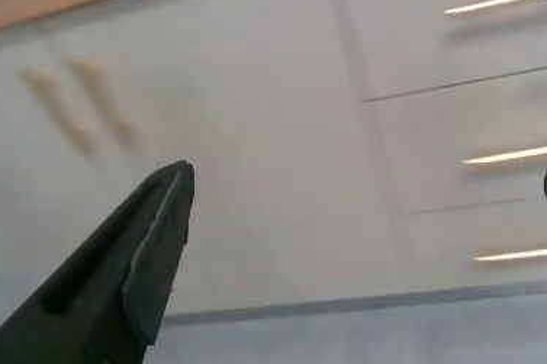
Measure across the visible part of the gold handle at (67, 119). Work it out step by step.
Actual span ≈ 14.9 cm
Endpoints: (30, 70), (91, 151)
Span in pixels = √((91 - 30)² + (151 - 70)²) = 101 px
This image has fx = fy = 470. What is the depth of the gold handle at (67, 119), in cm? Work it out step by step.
Distance = focal length · actual span / span in pixels = 470 · 14.9 / 101 = 69.3 cm
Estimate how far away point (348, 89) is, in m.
0.669
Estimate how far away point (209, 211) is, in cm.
84.8
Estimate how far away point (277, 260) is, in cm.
92.9
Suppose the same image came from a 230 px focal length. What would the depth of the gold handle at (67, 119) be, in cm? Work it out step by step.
Distance = focal length · actual span / span in pixels = 230 · 14.9 / 101 = 33.9 cm
